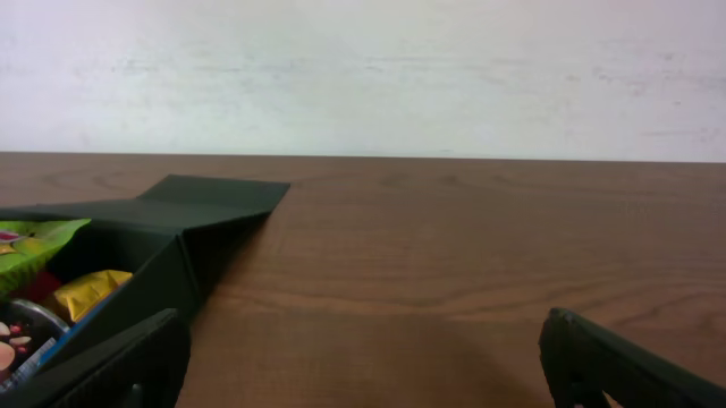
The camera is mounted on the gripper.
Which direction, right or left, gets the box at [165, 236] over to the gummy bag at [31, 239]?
left

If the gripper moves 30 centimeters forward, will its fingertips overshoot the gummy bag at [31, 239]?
Yes

